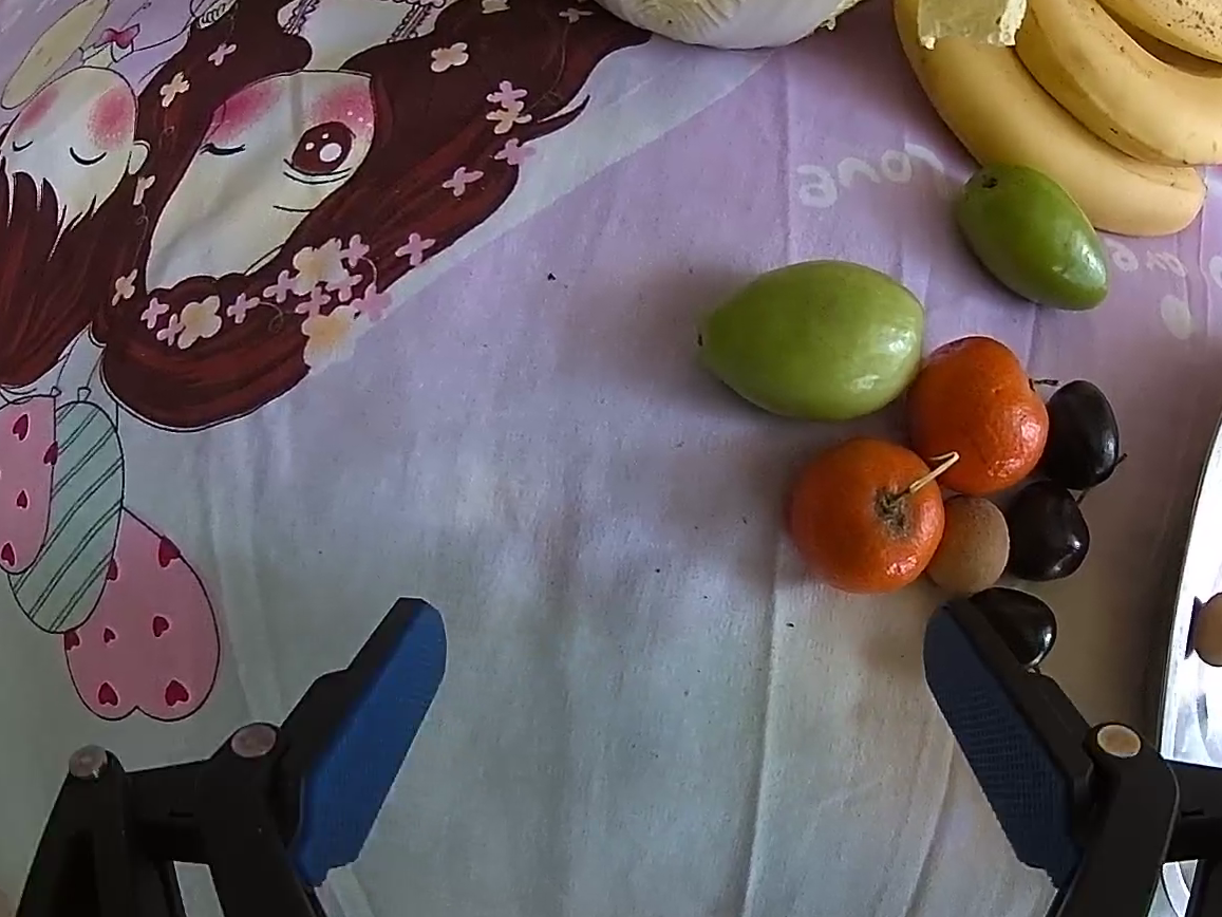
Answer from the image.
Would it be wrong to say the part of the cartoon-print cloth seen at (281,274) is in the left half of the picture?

no

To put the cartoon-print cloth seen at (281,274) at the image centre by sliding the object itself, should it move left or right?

right

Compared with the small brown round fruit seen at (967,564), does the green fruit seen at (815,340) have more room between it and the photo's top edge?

no

